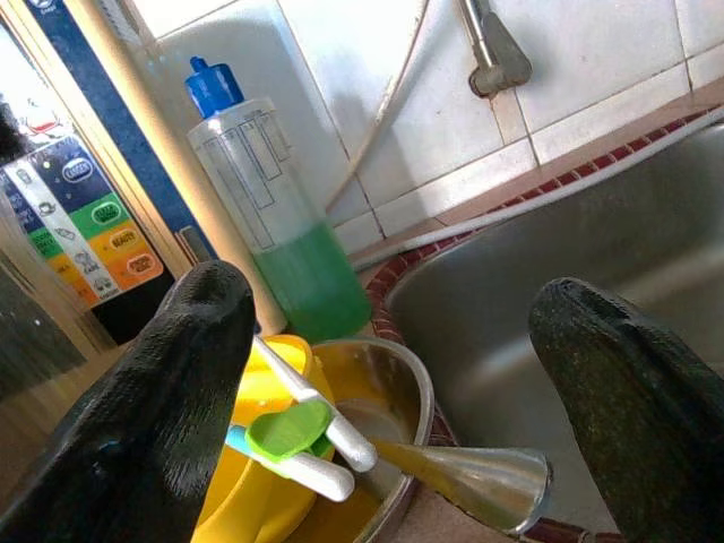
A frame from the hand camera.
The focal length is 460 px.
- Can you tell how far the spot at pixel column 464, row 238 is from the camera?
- 44.1 cm.
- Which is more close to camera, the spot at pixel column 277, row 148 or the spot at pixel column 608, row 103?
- The spot at pixel column 277, row 148.
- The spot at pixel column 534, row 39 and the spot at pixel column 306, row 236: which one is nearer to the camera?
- The spot at pixel column 306, row 236.
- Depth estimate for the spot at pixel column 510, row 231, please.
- 44.0 cm.
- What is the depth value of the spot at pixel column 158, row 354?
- 6.7 cm.
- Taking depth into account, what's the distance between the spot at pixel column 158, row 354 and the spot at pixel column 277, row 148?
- 25.1 cm.
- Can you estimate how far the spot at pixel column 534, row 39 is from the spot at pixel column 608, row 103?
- 11.4 cm.
